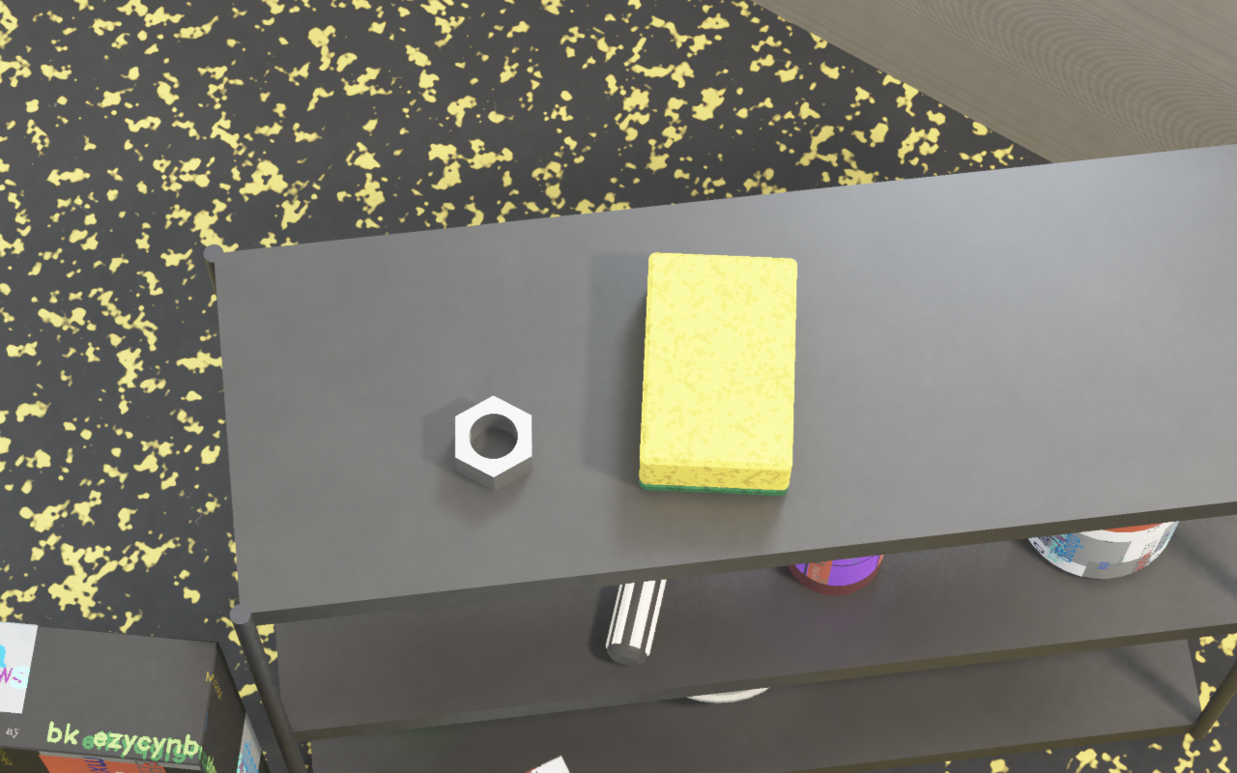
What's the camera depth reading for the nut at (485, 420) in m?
1.23 m
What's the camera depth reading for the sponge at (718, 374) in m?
1.22 m
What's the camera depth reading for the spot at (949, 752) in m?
1.55 m
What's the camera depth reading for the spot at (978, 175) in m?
1.29 m
